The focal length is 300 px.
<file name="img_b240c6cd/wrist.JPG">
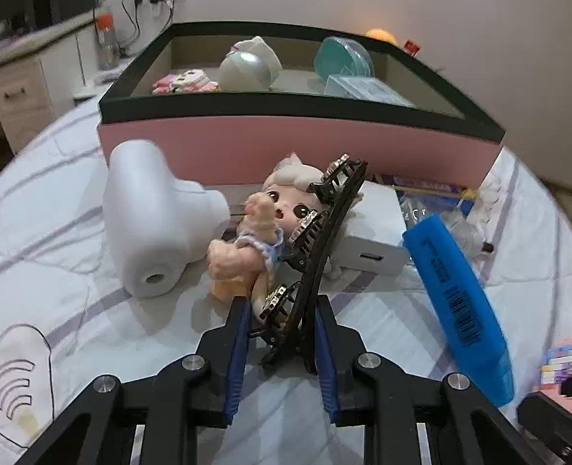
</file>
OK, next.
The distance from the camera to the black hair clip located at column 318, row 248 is 116 mm.
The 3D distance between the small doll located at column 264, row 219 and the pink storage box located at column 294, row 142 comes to 67 mm.
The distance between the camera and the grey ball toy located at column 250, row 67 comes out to 215 mm.
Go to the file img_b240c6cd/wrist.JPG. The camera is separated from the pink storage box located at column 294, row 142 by 164 mm.
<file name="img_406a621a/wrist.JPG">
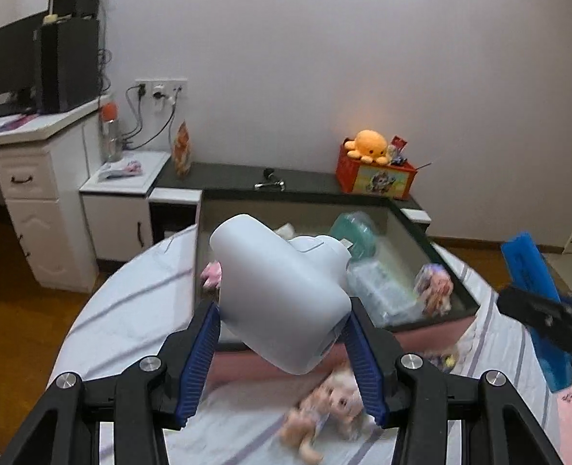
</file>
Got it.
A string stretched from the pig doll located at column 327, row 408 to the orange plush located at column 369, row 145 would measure 1164 mm.
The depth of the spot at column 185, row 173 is 1222 mm.
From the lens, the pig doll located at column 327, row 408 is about 191 mm away.
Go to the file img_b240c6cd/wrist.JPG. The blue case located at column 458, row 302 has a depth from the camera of 116 mm.
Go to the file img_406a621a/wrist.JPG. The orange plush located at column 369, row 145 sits 1193 mm from the camera.
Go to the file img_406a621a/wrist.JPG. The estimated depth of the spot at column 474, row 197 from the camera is 1655 mm.
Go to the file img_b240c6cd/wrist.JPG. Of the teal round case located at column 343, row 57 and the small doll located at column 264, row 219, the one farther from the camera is the teal round case.
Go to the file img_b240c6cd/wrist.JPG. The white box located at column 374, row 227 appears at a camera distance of 145 mm.
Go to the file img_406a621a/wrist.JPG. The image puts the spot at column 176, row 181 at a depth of 1158 mm.
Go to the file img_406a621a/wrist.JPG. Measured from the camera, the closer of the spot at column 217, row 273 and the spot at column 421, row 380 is the spot at column 421, row 380.
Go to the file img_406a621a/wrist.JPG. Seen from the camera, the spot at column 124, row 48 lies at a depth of 993 mm.
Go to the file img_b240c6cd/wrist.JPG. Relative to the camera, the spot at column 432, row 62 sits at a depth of 1189 mm.
